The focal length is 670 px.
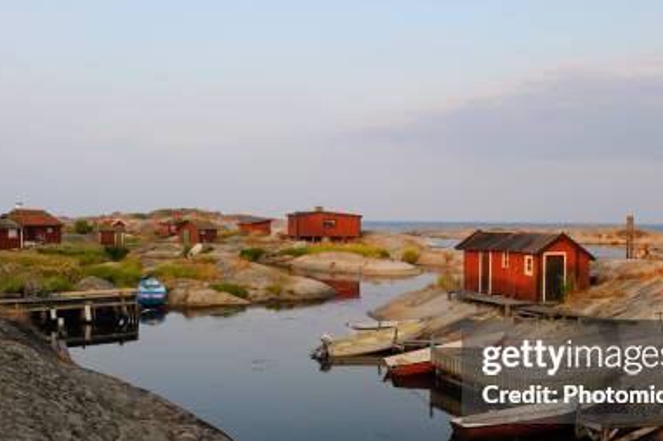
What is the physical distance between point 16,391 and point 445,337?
26.3 m

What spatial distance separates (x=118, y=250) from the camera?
7880 centimetres

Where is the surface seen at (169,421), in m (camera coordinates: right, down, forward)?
(-3.37, 4.19, 14.02)

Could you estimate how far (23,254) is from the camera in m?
67.3

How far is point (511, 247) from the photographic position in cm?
3780

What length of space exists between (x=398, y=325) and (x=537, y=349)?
39.2 feet

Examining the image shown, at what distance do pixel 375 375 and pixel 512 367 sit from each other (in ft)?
26.0

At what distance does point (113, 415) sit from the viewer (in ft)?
43.8

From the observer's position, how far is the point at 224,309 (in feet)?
186

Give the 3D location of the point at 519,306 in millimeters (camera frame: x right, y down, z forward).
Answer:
(9992, 4569, 34994)

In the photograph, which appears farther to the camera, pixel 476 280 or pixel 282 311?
pixel 282 311

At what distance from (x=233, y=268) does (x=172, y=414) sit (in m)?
53.5

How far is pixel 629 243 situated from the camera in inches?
1765

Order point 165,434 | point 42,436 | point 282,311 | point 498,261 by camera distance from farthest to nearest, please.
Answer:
point 282,311, point 498,261, point 165,434, point 42,436

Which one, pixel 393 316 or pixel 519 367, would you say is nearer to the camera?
pixel 519 367

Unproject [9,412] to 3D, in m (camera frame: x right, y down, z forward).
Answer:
(-5.27, 3.16, 11.18)

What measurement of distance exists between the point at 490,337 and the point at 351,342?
8888 millimetres

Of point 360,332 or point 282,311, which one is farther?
point 282,311

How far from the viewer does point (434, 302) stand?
1728 inches

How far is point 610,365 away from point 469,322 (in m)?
11.2

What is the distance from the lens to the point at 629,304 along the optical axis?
99.2ft

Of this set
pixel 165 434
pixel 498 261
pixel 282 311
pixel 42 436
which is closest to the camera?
pixel 42 436

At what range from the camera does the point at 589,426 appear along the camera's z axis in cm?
2225
